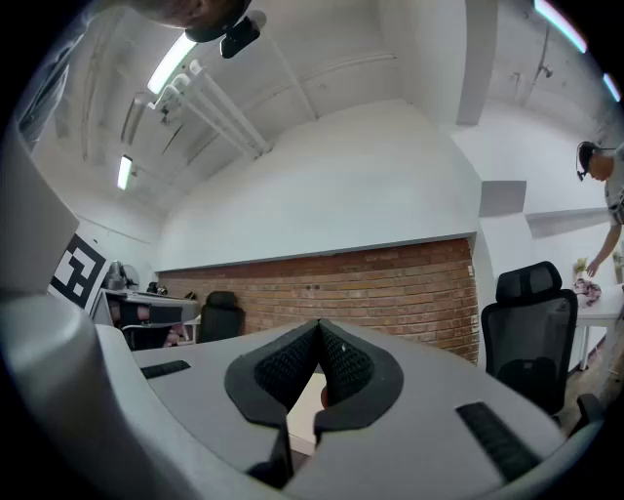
In this image, is the spot at 301,183 over 65 cm away from the camera? Yes.
What's the depth of the spot at 278,271 in this frame? Roughly 118.7 cm.
Does the spot at 246,141 lie beyond 90 cm of the camera? Yes.
